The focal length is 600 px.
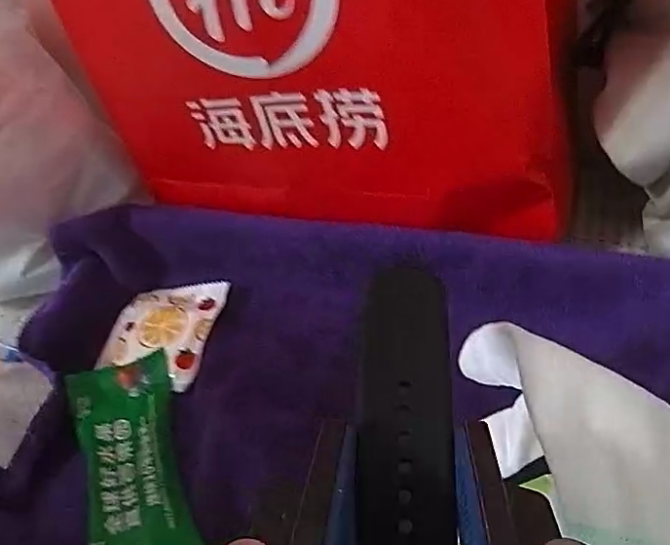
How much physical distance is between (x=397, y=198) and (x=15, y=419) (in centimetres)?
17.7

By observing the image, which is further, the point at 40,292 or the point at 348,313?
the point at 40,292

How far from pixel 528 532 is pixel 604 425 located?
0.240 ft

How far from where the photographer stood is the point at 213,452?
24.4 cm

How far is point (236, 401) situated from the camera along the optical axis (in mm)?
260

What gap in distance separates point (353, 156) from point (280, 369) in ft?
0.324

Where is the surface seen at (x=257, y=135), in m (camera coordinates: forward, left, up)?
(0.264, 0.035, 0.061)

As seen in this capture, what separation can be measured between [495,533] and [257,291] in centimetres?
22.8

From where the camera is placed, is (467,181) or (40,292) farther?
(40,292)

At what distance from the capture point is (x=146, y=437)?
0.252 meters

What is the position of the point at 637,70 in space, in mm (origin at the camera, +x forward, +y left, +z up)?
(220, -125, 87)

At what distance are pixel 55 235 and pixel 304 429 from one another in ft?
0.566

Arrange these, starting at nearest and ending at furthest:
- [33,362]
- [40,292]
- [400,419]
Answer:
[400,419] → [33,362] → [40,292]

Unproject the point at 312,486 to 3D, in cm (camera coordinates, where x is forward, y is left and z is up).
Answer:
(9.7, 0.4, -3.6)

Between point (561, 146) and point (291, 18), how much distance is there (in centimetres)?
12.2

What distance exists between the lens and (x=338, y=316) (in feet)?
0.914

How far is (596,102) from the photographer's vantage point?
9.39 inches

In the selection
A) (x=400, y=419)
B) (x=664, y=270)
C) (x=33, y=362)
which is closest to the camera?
(x=400, y=419)

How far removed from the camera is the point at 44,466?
25.4 centimetres

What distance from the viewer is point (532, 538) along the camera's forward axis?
0.082m

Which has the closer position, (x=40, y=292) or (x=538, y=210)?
(x=538, y=210)

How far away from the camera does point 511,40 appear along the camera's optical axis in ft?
0.626

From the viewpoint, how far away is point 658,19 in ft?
0.677
